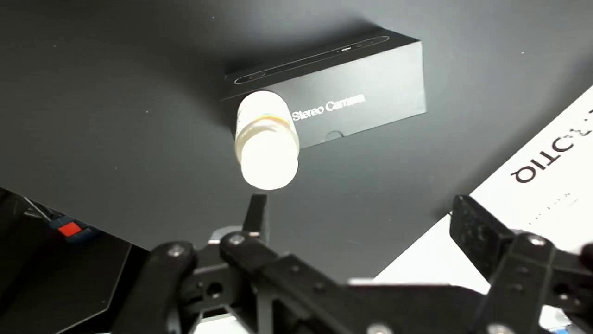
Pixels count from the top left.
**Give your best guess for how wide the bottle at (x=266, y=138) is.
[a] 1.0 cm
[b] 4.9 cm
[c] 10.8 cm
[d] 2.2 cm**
b

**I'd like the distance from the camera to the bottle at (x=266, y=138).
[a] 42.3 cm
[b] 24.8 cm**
b

